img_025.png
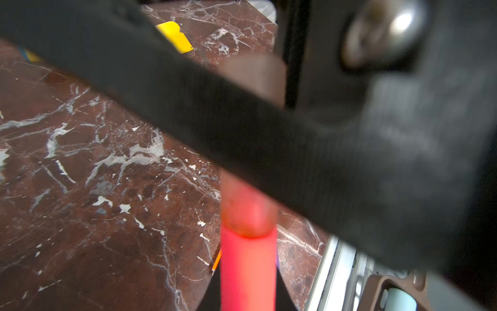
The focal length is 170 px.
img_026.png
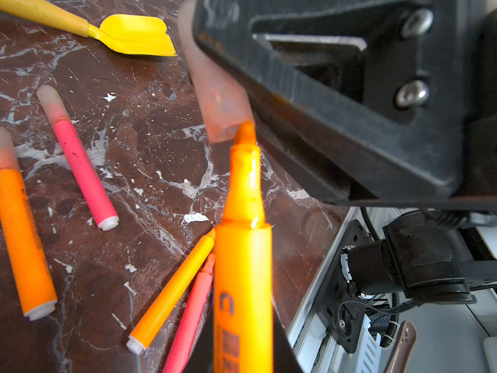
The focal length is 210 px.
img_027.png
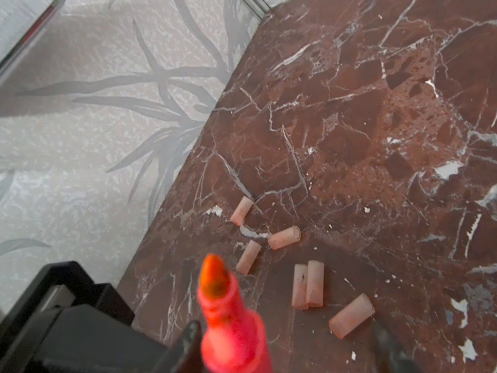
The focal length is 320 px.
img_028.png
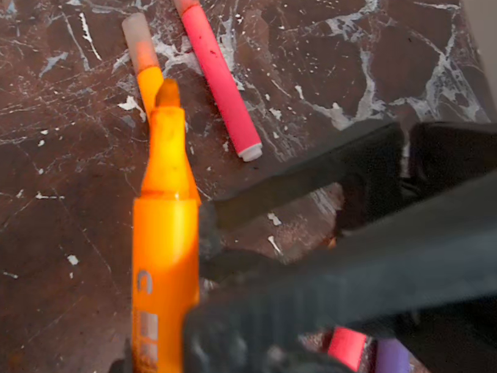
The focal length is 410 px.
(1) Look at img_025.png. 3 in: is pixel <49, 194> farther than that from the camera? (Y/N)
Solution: Y
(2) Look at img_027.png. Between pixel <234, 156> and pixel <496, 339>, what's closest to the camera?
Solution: pixel <496, 339>
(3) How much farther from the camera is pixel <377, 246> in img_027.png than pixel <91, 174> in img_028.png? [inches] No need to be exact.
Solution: 3 in
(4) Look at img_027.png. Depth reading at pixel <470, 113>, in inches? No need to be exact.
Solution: about 10 in
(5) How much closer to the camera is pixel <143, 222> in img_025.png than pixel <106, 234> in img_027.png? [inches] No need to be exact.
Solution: 21 in
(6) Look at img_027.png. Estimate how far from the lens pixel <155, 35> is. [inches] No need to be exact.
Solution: about 28 in
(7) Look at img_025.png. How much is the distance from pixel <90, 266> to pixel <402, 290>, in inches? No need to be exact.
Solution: about 13 in
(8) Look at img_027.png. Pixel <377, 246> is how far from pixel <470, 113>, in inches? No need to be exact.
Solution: about 5 in
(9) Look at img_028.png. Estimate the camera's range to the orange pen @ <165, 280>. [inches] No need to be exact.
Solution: about 3 in
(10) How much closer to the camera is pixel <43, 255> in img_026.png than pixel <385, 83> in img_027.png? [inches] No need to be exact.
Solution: 8 in
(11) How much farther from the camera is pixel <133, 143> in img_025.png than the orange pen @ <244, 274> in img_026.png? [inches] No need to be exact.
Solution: 7 in
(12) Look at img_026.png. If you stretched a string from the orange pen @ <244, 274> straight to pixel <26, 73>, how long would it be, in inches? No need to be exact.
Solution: about 11 in
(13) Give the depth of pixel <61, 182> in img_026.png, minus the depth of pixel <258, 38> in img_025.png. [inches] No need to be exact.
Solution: -10 in
